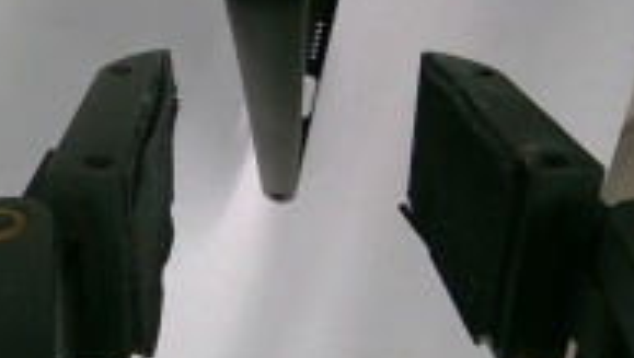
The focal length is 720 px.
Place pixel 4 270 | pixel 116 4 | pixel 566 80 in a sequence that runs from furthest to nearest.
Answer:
pixel 566 80 → pixel 116 4 → pixel 4 270

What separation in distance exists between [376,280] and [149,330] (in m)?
0.191

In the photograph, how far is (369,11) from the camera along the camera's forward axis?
0.919 feet

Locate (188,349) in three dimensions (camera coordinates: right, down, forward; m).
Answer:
(-0.045, 0.058, 0.249)

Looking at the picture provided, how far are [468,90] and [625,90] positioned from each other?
0.250 meters

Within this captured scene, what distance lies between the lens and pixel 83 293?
8.0 centimetres

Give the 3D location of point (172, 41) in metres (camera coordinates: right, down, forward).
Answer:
(-0.053, -0.050, 0.252)

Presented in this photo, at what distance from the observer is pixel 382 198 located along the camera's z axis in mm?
278

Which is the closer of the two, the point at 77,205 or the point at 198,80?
the point at 77,205

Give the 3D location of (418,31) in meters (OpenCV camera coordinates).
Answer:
(0.040, -0.060, 0.287)

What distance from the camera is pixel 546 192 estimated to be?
0.081m

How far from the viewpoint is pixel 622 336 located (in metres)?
0.076

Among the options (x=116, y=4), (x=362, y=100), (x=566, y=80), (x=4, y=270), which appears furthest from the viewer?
(x=566, y=80)

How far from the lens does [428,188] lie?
11.0cm

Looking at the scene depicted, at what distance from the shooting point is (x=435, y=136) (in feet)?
0.343

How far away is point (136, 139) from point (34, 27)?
0.174 meters

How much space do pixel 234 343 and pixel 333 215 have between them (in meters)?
0.058

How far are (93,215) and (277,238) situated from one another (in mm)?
186

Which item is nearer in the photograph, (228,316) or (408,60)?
(228,316)

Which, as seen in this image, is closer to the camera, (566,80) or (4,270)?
(4,270)

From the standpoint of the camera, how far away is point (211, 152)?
0.255 metres

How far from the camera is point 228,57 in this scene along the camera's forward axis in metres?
0.259

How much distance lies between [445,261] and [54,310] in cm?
5.8
